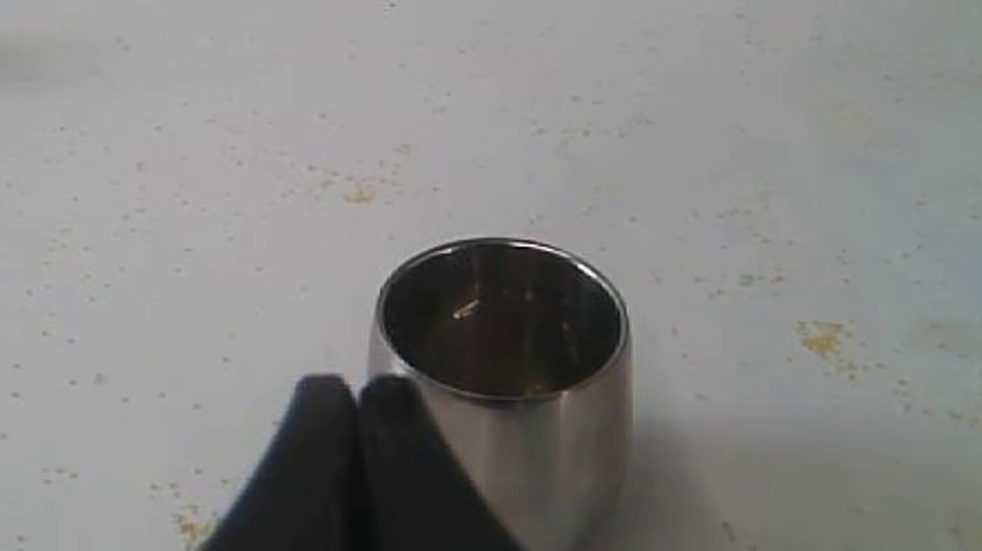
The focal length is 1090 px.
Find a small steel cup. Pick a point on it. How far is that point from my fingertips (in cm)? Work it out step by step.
Where the fingertips would meet: pixel (357, 456), depth ≈ 12.0 cm
Small steel cup: pixel (509, 334), depth ≈ 32.9 cm
Forward = object depth − fingertip depth = 32.9 − 12.0 = 20.9 cm
Right of the fingertips ≈ 4.9 cm
Down from the fingertips ≈ 1.9 cm
Total distance = √(forward² + right² + down²) = √(20.9² + 4.9² + 1.9²) = 21.6 cm
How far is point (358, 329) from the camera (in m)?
0.395
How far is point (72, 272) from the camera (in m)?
0.433
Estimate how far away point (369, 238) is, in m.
0.443
